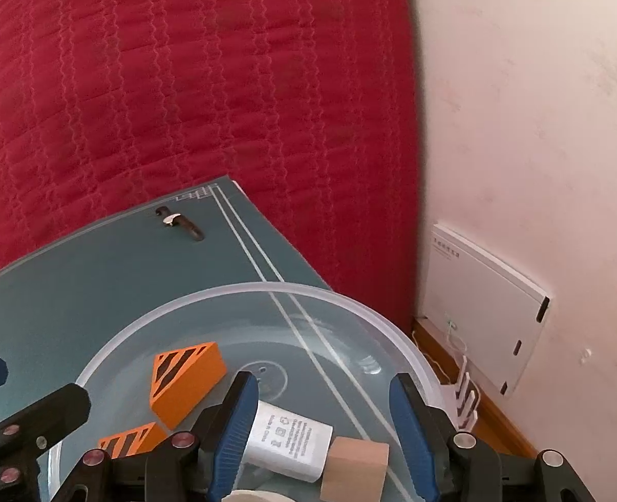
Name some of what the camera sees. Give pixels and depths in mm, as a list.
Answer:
- white wall box (485, 308): 696 mm
- white charger (295, 441): 127 mm
- wooden cube (357, 472): 118 mm

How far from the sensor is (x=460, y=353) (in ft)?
2.69

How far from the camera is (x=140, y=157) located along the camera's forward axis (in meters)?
0.55

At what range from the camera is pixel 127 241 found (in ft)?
1.38

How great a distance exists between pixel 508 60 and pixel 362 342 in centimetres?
63.2

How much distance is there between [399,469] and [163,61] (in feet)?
2.26

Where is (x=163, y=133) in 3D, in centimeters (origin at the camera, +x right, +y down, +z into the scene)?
(-28.6, -24.1, 55.1)

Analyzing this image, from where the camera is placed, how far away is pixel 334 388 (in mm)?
180

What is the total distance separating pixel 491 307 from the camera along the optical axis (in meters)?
0.67

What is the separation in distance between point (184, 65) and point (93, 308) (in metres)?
0.48

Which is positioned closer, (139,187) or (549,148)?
(549,148)

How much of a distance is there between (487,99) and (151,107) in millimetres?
680

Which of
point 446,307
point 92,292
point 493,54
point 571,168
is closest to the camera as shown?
point 92,292

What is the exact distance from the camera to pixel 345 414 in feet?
0.54

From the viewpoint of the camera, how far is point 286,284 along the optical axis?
0.738 ft

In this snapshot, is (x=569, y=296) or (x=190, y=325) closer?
(x=190, y=325)

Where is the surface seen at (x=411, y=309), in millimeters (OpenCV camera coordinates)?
(352, 194, 1026)

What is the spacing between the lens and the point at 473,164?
0.65 meters
